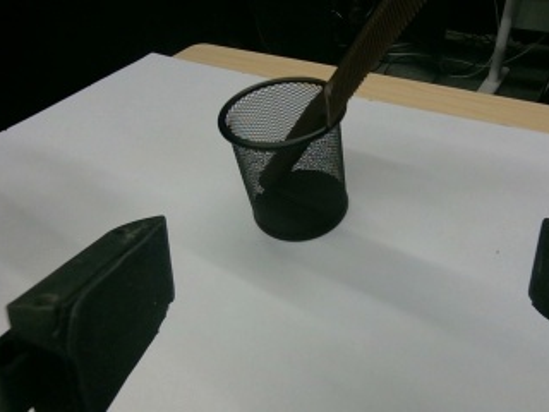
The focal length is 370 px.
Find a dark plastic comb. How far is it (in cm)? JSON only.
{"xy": [392, 21], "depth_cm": 19.7}
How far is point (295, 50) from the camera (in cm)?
170.3
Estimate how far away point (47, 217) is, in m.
0.352
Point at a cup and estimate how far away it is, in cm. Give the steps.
Position in the image: (297, 203)
Endpoints: (266, 80), (325, 232)
Apparent span = sqrt((325 - 266)**2 + (232 - 80)**2) = 163 px
True span ~ 12.7 cm
Depth = focal length * true span / apparent span = 370 * 12.7 / 163 = 28.8 cm
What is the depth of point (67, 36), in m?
1.150
